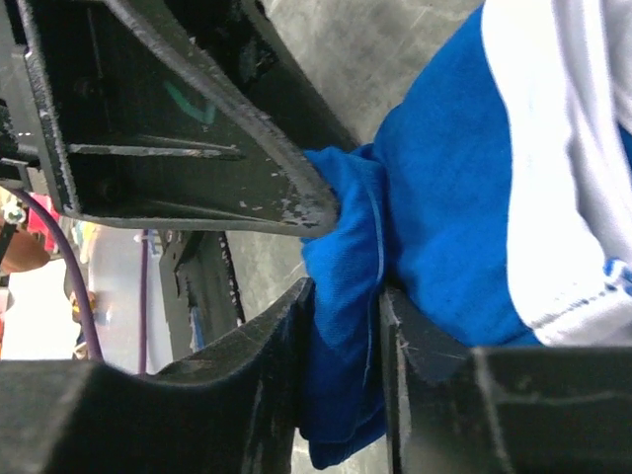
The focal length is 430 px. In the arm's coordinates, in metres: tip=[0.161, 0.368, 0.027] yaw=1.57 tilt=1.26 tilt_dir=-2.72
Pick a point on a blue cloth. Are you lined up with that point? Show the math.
Blue cloth: pixel (421, 183)
Going straight down, the gripper lands at: (382, 290)
Offset right in the image ~ 0.043 m
Offset up in the image ~ 0.026 m
Image right, in the arm's axes = (cos(yaw), sin(yaw)) = (cos(1.57), sin(1.57)) = (0.001, 1.000)
Image up, in the arm's axes = (-sin(yaw), cos(yaw)) = (-1.000, 0.001)
Move = offset right * image right + offset up * image up = 0.043 * (0.001, 1.000) + 0.026 * (-1.000, 0.001) = (-0.026, 0.043) m
Goal = tip + move = (0.161, 0.368) + (-0.026, 0.043) = (0.135, 0.411) m
Length of the move = sqrt((-0.026)**2 + 0.043**2) = 0.050 m
Lined up (within 0.02 m)? 0.050 >= 0.02, so no
